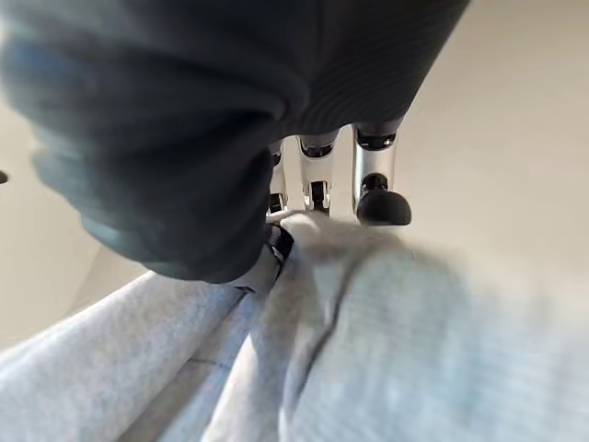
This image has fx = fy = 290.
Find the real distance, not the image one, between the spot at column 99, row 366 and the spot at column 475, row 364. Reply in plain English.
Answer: Straight line: 147 millimetres.
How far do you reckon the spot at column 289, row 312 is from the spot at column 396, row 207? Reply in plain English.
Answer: About 58 millimetres.
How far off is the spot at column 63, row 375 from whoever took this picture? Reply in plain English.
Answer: It's about 118 millimetres away.
